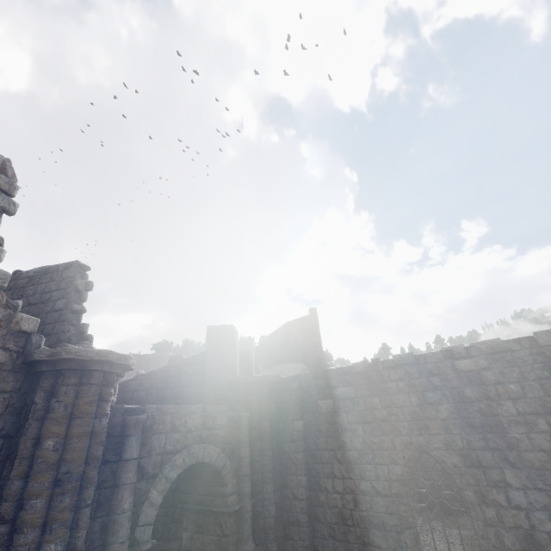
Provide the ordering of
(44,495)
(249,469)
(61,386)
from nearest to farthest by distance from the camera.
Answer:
(44,495), (61,386), (249,469)

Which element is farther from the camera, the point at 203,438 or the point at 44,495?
the point at 203,438

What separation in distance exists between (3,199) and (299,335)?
43.2m

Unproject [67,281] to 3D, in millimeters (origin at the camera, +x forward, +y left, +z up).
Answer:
(9906, 7476, -201)

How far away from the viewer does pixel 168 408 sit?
8188 mm

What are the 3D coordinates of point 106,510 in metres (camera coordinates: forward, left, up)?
(6.16, 3.78, -5.26)

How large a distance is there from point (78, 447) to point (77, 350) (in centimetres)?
196

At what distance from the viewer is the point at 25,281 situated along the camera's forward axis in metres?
10.4

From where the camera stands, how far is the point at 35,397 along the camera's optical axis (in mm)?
5898

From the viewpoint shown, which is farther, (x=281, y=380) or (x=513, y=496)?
(x=281, y=380)

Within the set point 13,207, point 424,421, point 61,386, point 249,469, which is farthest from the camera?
point 249,469

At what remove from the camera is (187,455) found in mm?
8102

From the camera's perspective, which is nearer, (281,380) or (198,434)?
(198,434)

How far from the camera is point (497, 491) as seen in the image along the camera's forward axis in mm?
7281

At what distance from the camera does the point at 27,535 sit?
16.0 ft

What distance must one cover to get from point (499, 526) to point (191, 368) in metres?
11.4

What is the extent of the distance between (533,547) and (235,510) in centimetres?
790

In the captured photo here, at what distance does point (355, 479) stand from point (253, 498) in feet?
11.9

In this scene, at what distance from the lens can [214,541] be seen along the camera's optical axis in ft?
28.5

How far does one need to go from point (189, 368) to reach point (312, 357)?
3474 centimetres

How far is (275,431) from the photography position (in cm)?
1111

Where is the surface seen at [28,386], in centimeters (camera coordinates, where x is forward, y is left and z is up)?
(621, 556, -249)

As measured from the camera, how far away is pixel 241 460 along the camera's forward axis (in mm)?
9797
